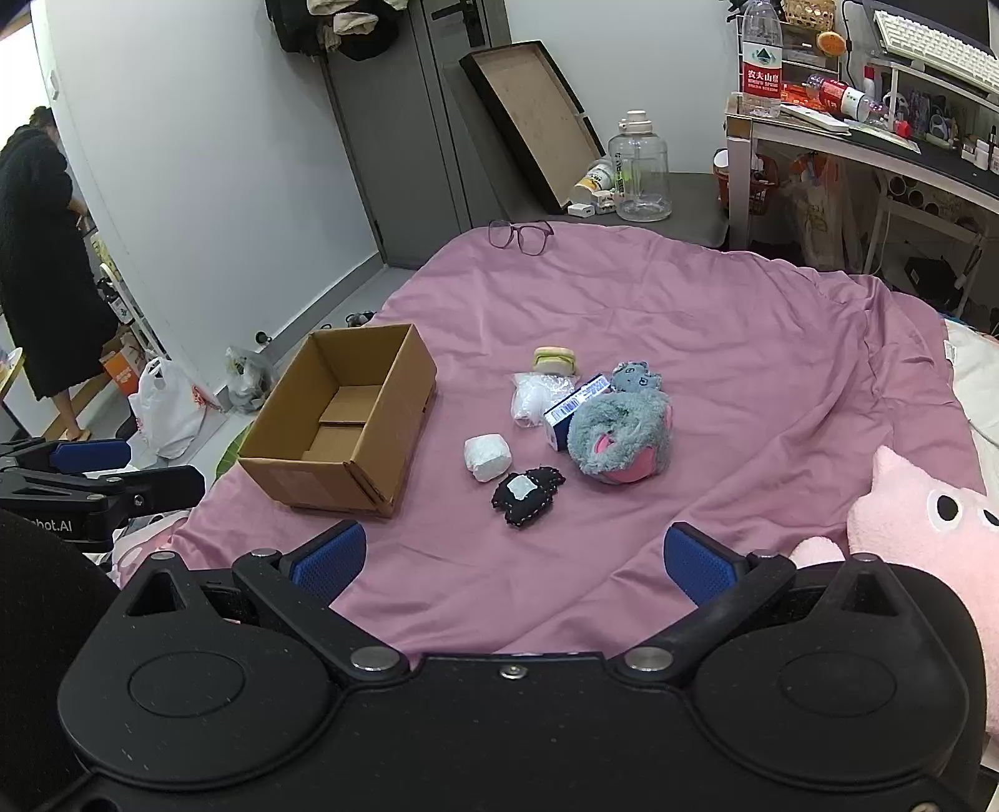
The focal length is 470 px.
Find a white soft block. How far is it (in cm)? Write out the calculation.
Position in the image: (487, 455)
Edges: (466, 464), (509, 449)
Size in the image = √((509 - 466)² + (464 - 449)²) = 46 px
True size ≈ 4.5 cm
Distance from the camera = focal length · true size / size in the image = 470 · 4.5 / 46 = 46.0 cm
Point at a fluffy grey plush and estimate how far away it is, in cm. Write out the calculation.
Position in the image: (632, 418)
Edges: (567, 443), (668, 431)
Size in the image = √((668 - 567)² + (443 - 431)²) = 102 px
True size ≈ 9.1 cm
Distance from the camera = focal length · true size / size in the image = 470 · 9.1 / 102 = 41.9 cm
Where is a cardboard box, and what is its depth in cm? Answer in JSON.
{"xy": [331, 441], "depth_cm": 55.1}
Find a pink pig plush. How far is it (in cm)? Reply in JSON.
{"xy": [893, 531], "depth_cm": 27.8}
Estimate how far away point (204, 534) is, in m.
0.467
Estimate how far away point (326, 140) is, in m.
1.445
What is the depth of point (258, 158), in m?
1.247
